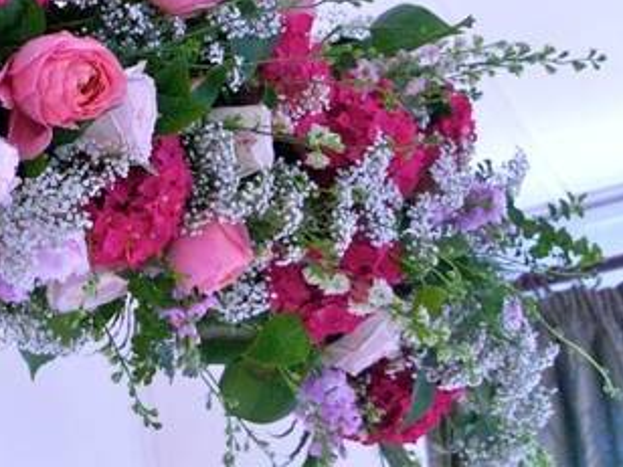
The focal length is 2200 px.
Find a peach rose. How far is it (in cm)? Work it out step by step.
Position in the image: (57, 87)
Edges: (11, 118), (110, 53)
Span in pixels = √((110 − 11)² + (118 − 53)²) = 118 px
Actual span ≈ 9.8 cm
Depth = focal length × actual span / span in pixels = 2200 × 9.8 / 118 = 182.7 cm
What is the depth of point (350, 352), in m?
2.177
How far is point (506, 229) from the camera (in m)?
2.298
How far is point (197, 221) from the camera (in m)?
1.989
